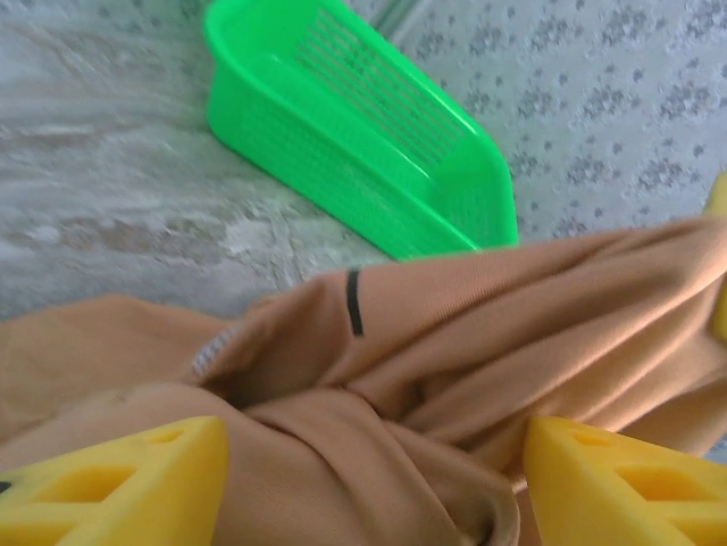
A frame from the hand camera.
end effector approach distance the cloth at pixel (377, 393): 0.5 in
